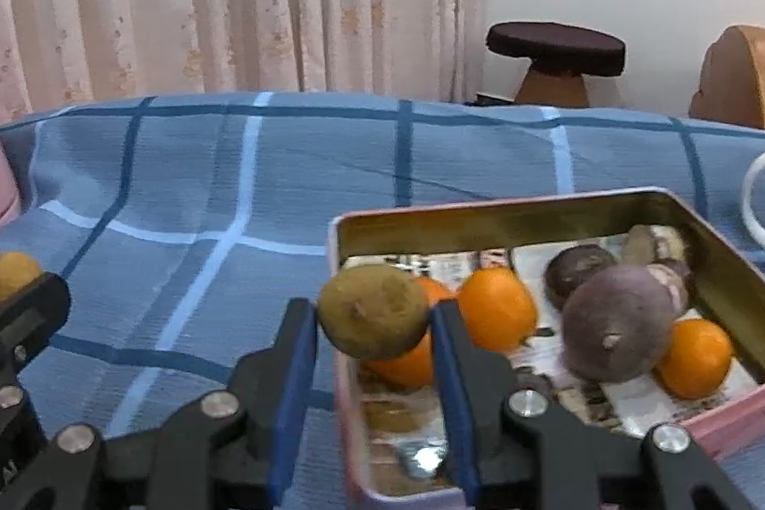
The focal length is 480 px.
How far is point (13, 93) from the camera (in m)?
0.823
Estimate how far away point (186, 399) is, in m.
0.183
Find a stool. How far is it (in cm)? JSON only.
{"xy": [564, 53], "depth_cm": 178.7}
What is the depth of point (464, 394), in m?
0.082
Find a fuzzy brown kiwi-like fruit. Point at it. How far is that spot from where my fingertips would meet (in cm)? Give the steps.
Where the fingertips would meet: pixel (372, 326), depth ~ 12.9 cm
Fuzzy brown kiwi-like fruit: pixel (372, 309), depth ~ 11.6 cm
Forward = object depth - fingertip depth = 11.6 - 12.9 = -1.3 cm
Right of the fingertips ~ 0.0 cm
Down from the fingertips ~ -0.8 cm
Distance = sqrt(forward**2 + right**2 + down**2) = sqrt((-1.3)**2 + 0.0**2 + (-0.8)**2) = 1.5 cm
